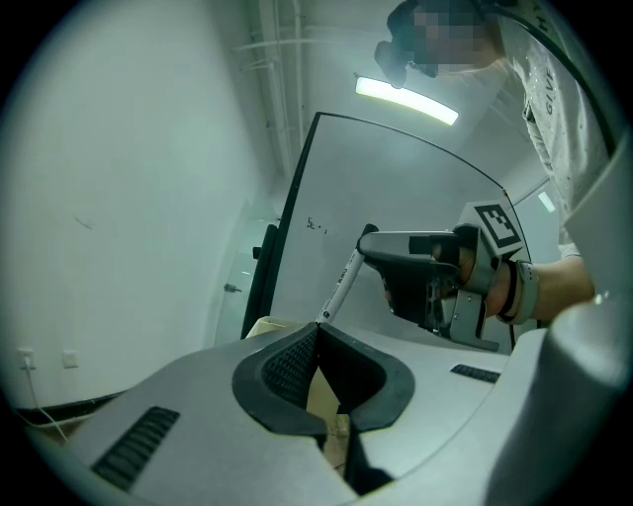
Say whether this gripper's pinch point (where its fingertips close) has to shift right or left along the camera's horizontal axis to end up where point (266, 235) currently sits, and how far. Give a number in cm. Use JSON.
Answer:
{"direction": "left", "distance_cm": 10.8}

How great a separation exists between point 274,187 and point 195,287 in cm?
219.5

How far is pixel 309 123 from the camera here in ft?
7.254

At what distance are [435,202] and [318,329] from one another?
527 millimetres

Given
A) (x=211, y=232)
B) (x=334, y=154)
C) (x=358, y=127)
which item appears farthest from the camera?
(x=211, y=232)

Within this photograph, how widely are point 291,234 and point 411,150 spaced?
0.606 m

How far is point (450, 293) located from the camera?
12.5cm

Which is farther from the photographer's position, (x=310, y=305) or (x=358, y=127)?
(x=358, y=127)

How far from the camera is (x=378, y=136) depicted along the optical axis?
479 millimetres

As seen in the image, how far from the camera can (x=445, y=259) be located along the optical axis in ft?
0.380

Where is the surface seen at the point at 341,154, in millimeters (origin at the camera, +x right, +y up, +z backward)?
(75, 298, -408)

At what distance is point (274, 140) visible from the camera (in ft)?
7.613

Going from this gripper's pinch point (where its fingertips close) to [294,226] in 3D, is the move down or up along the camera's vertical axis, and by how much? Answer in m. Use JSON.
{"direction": "up", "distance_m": 0.106}

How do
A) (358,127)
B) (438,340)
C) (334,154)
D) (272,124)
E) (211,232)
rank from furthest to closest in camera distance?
(272,124) > (211,232) > (358,127) > (334,154) > (438,340)

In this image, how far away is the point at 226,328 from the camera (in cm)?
151.9

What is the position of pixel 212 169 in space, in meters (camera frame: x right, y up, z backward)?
(-1.075, 0.844, -1.233)

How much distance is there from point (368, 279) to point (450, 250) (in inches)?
7.37

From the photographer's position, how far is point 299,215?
319 mm

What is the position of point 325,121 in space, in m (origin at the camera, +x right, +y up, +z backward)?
(0.035, 0.520, -0.481)

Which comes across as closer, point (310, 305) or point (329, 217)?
point (310, 305)

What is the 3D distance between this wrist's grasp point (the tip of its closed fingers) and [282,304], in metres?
0.170

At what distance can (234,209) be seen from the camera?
174.6cm

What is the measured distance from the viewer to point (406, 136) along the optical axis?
521mm

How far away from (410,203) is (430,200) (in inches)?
3.81

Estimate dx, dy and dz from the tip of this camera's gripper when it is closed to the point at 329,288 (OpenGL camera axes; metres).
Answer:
(0.016, -0.016, -0.168)

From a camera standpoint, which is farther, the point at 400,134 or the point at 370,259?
the point at 400,134

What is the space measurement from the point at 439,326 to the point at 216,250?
186.4cm
